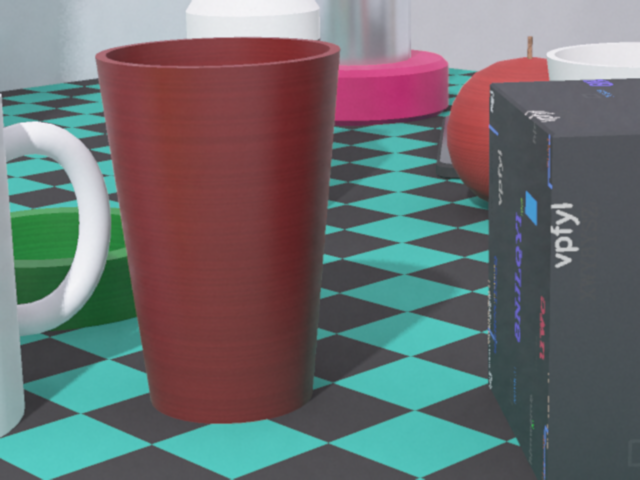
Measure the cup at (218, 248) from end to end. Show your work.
Physical size ≈ 12.3 cm
Edges: (218, 37), (218, 423)
Size in the image = 423 − 37 = 386 px
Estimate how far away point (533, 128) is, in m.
0.39
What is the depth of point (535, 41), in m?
3.97
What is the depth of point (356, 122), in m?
0.94
